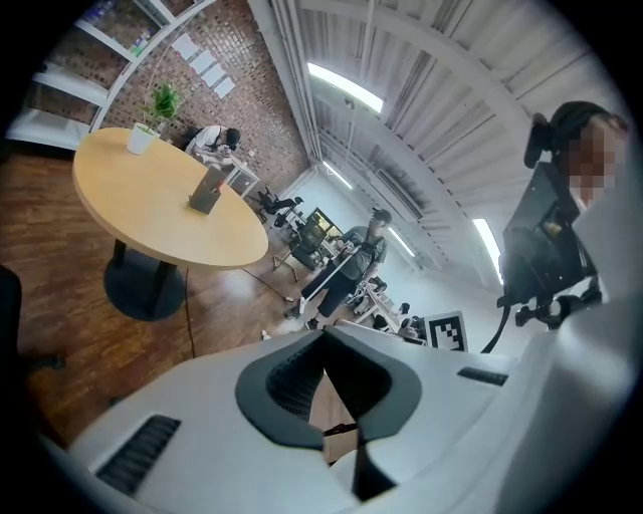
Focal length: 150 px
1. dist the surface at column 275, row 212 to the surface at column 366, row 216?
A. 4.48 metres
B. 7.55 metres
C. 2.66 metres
C
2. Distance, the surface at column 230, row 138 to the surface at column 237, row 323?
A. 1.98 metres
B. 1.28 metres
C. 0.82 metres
A
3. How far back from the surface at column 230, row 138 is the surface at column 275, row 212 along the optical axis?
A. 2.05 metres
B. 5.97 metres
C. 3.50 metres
A
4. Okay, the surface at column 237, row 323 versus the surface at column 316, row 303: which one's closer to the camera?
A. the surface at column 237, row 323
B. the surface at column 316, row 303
A
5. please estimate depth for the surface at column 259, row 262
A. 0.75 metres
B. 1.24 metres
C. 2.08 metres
C
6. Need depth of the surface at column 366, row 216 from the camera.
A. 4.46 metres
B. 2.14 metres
A
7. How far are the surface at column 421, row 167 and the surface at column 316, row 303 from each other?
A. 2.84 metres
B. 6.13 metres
A
